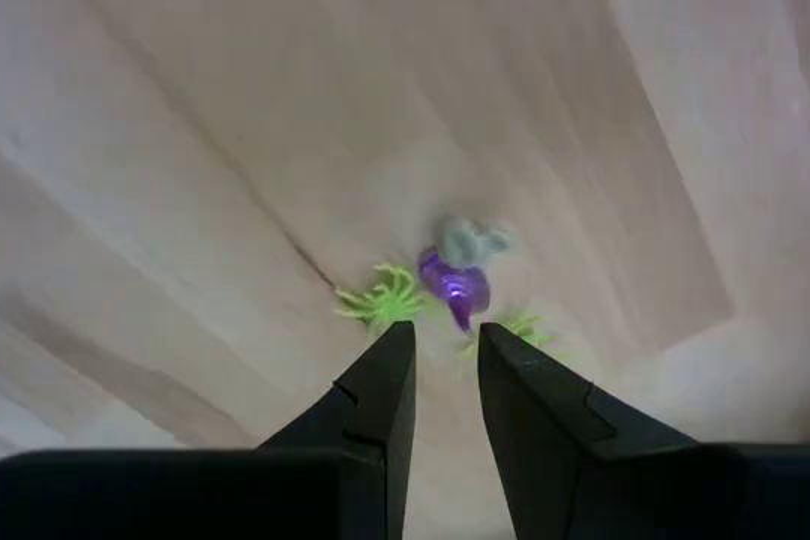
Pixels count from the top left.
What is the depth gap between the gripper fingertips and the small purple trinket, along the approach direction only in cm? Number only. 2.6
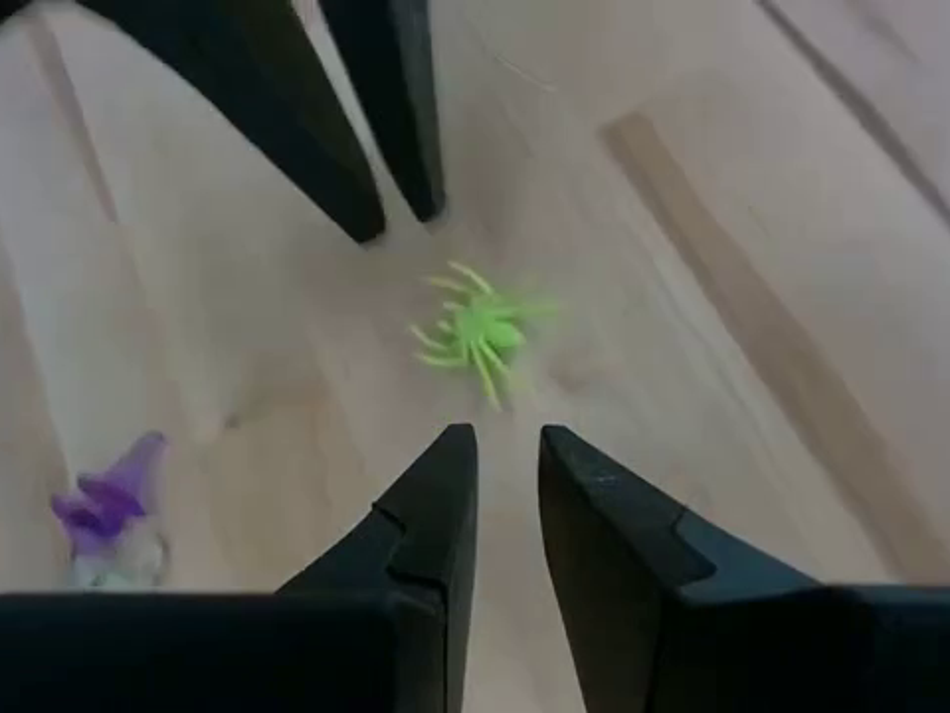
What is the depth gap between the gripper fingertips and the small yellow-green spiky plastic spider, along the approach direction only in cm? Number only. 4.6
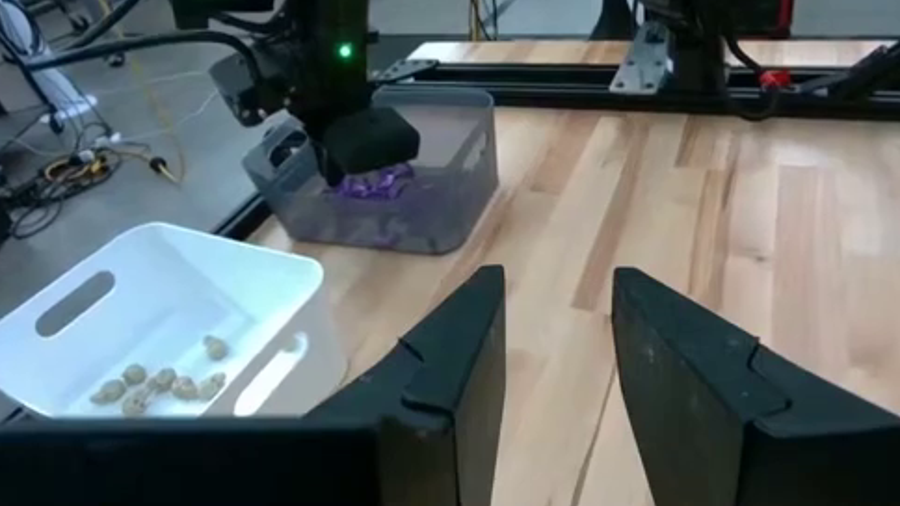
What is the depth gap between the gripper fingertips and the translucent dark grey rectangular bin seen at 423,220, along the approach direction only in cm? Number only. 33.8
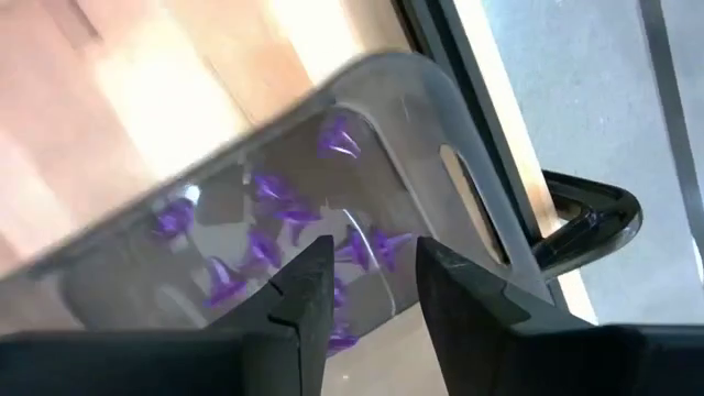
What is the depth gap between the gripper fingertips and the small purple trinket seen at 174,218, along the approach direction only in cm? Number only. 6.2
